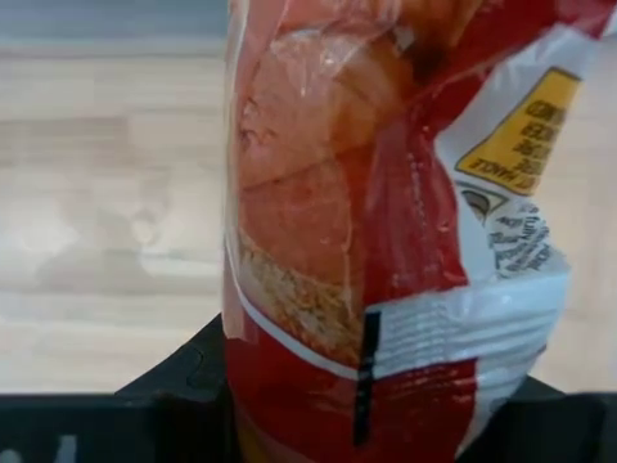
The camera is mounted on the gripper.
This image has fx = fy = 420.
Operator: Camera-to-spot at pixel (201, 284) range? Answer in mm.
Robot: 218 mm
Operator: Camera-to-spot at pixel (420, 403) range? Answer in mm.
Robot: 63 mm
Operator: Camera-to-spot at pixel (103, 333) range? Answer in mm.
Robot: 223 mm
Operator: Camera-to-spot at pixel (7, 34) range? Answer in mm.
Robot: 198 mm
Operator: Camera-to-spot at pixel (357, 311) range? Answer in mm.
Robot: 63 mm
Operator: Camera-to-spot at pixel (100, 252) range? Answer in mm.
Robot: 215 mm
